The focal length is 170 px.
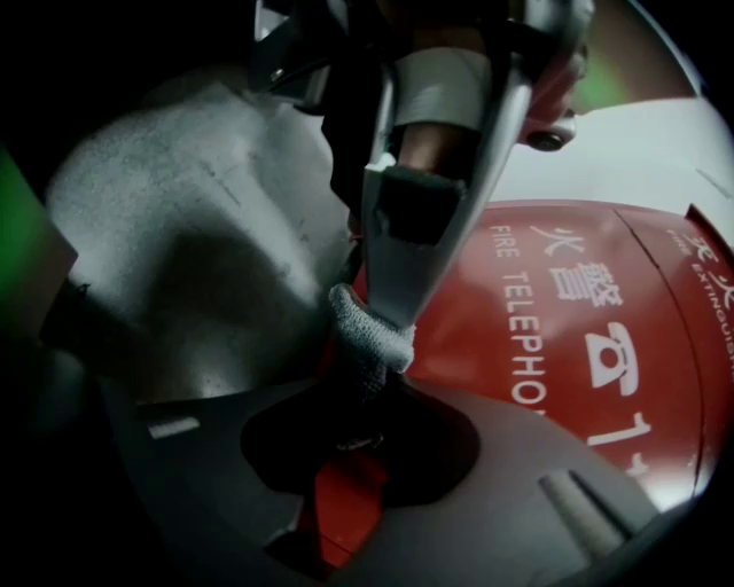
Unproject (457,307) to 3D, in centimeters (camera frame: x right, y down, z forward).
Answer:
(6.7, 1.4, 11.8)

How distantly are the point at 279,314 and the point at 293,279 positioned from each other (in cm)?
3.5

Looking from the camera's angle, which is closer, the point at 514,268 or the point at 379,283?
the point at 379,283

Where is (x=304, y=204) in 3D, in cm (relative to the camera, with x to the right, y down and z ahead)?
(-6.5, -8.9, 16.4)

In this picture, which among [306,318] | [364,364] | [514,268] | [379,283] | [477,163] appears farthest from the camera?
[306,318]

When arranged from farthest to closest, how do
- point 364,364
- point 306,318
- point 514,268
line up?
point 306,318, point 514,268, point 364,364

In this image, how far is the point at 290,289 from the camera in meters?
0.149

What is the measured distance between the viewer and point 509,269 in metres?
0.113

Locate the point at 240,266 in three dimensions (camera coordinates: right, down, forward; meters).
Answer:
(-0.096, -0.017, 0.113)

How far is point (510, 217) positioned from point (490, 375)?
16.2 cm

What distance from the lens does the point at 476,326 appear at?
0.339 feet

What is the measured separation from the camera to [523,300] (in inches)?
3.76

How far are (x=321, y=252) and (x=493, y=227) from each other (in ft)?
0.602

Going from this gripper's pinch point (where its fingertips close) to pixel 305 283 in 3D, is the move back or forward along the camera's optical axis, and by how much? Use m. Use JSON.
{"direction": "forward", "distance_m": 0.056}

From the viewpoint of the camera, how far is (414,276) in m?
0.055

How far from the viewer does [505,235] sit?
133 mm

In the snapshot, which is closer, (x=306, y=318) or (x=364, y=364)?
(x=364, y=364)

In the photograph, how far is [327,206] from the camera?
0.192m

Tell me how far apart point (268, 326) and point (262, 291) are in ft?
0.095

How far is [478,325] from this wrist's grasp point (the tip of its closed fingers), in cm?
8.8

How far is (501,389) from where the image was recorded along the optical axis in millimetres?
74

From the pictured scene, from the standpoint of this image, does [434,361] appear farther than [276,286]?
No

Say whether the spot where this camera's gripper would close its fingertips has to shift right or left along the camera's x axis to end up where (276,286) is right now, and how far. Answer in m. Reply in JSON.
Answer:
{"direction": "left", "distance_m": 0.070}

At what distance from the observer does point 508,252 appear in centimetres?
12.2

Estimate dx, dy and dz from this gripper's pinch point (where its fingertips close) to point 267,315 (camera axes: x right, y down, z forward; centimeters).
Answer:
(-7.4, -3.1, 2.3)

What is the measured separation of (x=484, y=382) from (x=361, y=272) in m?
0.145
